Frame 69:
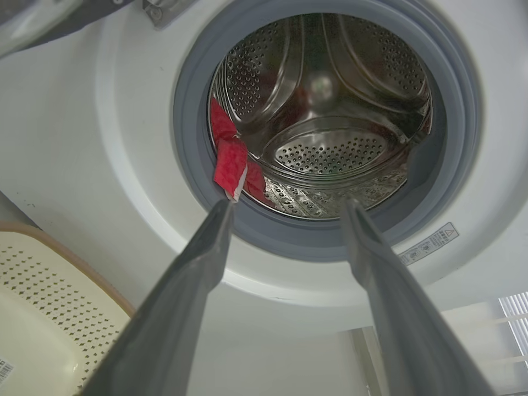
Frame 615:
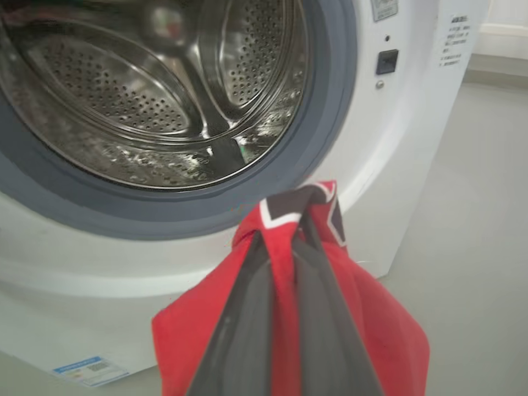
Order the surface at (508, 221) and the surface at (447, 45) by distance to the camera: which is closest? The surface at (447, 45)
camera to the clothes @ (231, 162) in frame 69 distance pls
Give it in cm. About 43.0 cm
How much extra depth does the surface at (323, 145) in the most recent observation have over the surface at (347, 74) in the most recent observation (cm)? About 5.0 cm
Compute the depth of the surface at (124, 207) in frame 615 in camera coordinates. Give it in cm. About 32.0 cm
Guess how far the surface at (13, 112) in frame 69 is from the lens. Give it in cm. About 35.5 cm
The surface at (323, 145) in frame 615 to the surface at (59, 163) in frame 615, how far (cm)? About 28.2 cm
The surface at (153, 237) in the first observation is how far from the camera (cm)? About 42.1 cm
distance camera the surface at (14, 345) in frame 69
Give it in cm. About 41.3 cm
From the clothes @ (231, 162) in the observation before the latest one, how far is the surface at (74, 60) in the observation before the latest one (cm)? About 22.0 cm
